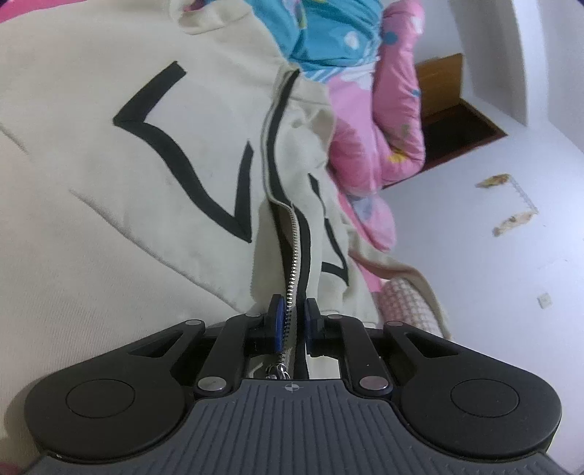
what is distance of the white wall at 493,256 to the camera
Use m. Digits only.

1.561

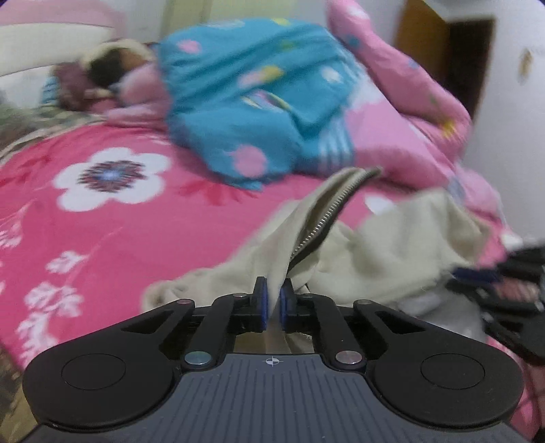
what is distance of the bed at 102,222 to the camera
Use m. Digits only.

0.302

